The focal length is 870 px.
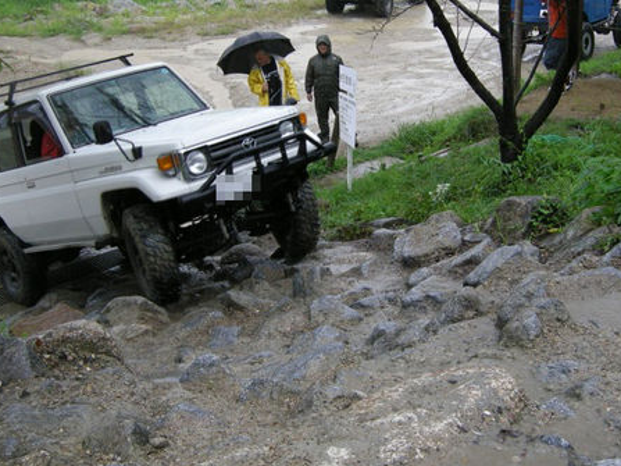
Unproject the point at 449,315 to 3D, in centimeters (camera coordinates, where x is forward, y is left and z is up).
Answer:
(546, -88, -52)

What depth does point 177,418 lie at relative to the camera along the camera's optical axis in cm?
467

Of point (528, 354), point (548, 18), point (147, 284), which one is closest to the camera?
point (528, 354)

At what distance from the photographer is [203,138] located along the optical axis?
23.3ft

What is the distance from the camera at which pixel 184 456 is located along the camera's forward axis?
4.25 meters

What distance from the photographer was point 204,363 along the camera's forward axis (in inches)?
221

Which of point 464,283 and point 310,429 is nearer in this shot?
point 310,429

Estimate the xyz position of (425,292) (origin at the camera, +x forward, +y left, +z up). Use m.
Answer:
(6.14, -0.82, -0.42)

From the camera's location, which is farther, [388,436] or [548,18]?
[548,18]

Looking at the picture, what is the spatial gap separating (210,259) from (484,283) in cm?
403

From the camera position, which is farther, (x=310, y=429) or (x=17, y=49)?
(x=17, y=49)

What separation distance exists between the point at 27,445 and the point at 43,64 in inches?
700

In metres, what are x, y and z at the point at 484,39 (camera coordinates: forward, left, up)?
(21.69, -4.39, 4.89)

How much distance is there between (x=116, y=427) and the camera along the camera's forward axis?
443 centimetres

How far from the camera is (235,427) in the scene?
4565 millimetres

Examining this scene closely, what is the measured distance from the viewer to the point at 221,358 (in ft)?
19.8

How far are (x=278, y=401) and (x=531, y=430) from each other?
1.55 metres

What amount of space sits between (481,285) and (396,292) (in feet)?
2.84

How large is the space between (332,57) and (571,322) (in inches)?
322

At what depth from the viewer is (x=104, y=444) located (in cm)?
434

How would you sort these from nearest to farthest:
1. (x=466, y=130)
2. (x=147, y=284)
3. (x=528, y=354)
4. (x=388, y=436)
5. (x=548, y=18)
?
(x=388, y=436) < (x=528, y=354) < (x=147, y=284) < (x=466, y=130) < (x=548, y=18)

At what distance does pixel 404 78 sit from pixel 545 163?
10287 millimetres

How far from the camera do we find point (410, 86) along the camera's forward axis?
57.1ft
